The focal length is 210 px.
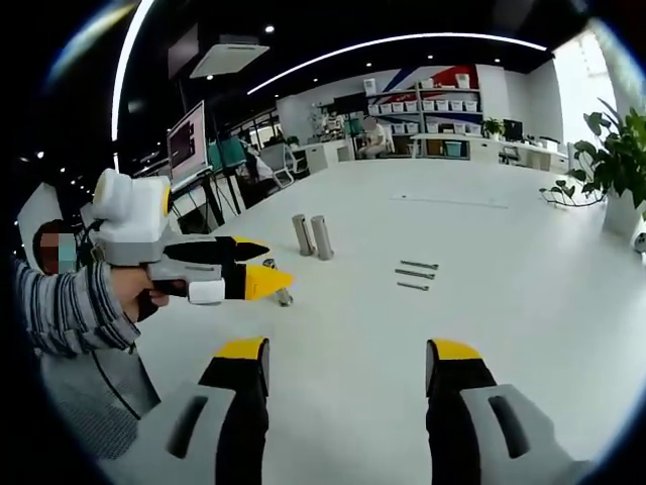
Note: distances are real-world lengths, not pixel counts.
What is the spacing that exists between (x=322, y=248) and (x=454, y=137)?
3175 mm

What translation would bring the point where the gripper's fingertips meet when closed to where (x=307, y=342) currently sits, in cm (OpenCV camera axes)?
(-3.2, 3.3, 7.2)

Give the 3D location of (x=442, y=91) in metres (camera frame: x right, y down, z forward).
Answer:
(2.472, -3.601, 3.498)

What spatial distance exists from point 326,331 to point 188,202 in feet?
6.768

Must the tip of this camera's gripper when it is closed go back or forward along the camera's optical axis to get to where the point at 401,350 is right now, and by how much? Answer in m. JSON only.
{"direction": "forward", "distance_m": 0.046}

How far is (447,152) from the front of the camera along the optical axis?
3796 millimetres

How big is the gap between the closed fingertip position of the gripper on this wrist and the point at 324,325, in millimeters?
91

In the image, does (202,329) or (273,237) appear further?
(273,237)

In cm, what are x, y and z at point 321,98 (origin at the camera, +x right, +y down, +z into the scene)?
(-38.5, -405.6, 480.8)

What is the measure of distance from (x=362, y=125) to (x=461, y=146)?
2.129 meters

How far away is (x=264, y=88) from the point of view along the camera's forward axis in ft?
14.585

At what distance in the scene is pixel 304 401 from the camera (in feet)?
0.467

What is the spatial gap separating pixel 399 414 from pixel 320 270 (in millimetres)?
215

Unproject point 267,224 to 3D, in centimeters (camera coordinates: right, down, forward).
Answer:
(-16.1, -5.4, 49.1)

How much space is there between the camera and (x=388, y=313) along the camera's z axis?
0.698 feet

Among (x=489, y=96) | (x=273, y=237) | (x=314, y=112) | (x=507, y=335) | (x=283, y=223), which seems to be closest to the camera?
(x=507, y=335)

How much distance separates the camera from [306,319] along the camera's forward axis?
22.4cm

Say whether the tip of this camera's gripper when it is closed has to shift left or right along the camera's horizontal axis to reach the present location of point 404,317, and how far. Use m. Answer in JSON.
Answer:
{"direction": "right", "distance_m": 0.066}

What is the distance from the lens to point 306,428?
12.0cm

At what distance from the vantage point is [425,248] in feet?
0.987

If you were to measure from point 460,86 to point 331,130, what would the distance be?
10.683 feet

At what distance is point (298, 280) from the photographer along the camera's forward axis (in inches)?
11.39

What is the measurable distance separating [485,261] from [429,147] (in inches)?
188.30

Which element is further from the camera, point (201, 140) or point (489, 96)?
point (489, 96)

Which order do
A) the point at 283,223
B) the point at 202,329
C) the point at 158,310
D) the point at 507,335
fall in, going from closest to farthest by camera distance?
the point at 507,335 → the point at 202,329 → the point at 158,310 → the point at 283,223

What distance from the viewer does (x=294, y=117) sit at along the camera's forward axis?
5.129 m
